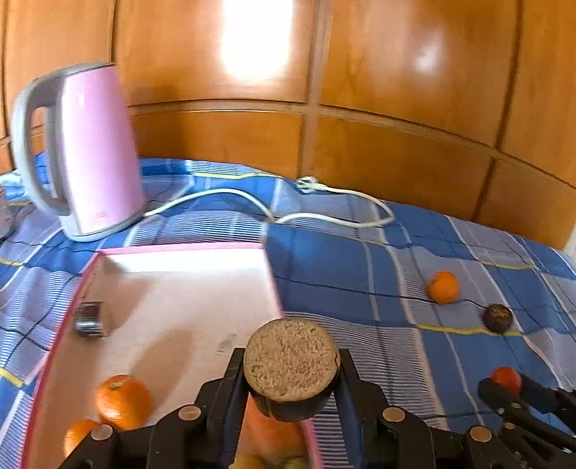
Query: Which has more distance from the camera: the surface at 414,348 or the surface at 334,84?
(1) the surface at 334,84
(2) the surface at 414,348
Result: 1
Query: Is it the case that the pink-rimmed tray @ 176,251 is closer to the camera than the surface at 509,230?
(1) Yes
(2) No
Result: 1
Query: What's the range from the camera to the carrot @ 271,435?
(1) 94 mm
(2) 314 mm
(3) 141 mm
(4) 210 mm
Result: 3
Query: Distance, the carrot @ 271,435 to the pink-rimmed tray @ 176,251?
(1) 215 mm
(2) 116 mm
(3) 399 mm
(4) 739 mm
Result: 1
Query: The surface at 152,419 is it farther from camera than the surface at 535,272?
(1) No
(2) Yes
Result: 1
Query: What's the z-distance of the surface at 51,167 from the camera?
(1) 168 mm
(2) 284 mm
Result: 2
